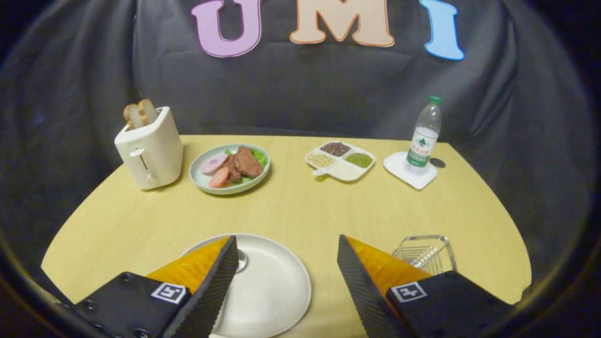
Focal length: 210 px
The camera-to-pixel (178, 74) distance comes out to 64.3 cm.
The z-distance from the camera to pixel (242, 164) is 49.7 cm.
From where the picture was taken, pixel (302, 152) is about 60.8 cm away.
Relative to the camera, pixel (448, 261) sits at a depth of 26.8 cm.
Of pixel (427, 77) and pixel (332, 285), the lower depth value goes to pixel (332, 285).
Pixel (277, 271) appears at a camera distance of 28.2 cm.
